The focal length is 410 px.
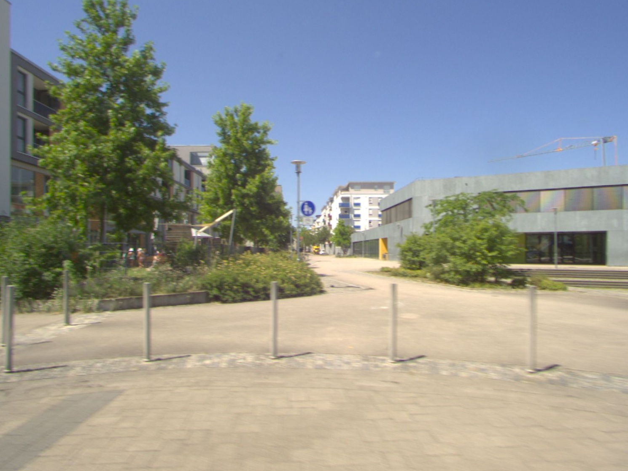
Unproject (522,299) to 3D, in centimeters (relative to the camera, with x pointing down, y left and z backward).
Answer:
(171, -577, -1139)

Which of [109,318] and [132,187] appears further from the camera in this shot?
[132,187]

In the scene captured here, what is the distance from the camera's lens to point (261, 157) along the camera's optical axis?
72.7 ft

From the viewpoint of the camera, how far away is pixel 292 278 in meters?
12.9

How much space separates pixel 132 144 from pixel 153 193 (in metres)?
1.70

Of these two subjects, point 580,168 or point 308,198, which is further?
point 580,168

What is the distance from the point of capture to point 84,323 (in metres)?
7.31

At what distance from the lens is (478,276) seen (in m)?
16.3

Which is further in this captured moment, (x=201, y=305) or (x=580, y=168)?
(x=580, y=168)

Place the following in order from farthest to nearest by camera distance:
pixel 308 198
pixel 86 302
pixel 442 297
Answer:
pixel 308 198 > pixel 442 297 > pixel 86 302

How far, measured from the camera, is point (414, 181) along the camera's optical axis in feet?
141

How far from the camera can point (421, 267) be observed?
77.1ft

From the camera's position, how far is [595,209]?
35.6 meters

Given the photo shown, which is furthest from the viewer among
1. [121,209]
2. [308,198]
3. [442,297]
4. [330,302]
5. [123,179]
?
[308,198]

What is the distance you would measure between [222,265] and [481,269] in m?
9.60

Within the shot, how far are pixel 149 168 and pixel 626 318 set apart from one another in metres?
12.1

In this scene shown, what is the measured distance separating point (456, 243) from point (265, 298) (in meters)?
9.94

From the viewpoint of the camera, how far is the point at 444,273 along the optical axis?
17838 millimetres

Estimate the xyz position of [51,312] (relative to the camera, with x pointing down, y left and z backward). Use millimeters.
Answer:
(1489, 5287, -8365)

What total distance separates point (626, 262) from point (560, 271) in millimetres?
7717

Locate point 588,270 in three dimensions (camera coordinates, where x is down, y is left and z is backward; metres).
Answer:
(2.58, -20.81, -31.20)

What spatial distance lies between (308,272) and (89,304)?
708 cm

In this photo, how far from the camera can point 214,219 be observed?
839 inches
